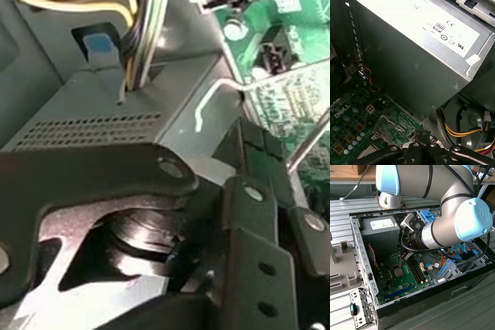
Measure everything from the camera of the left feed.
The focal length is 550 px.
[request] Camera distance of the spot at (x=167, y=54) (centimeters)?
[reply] 23.9 cm
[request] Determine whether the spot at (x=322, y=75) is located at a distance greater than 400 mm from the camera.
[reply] no
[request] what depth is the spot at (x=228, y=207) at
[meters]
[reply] 0.112 m
